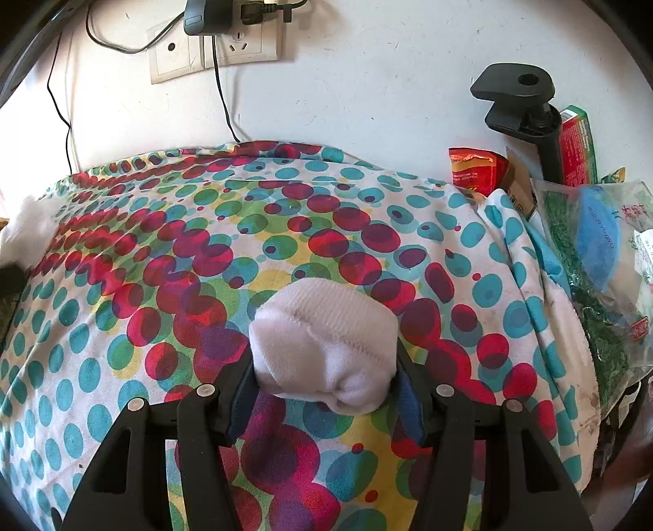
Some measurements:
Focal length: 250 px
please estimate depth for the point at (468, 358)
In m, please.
0.123 metres

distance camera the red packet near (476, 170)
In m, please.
0.222 metres

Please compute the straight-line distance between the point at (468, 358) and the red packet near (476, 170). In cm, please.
21.0 centimetres

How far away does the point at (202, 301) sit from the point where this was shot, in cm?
14.0 centimetres

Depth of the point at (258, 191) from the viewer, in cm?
21.3 centimetres

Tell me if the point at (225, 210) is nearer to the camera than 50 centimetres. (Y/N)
Y

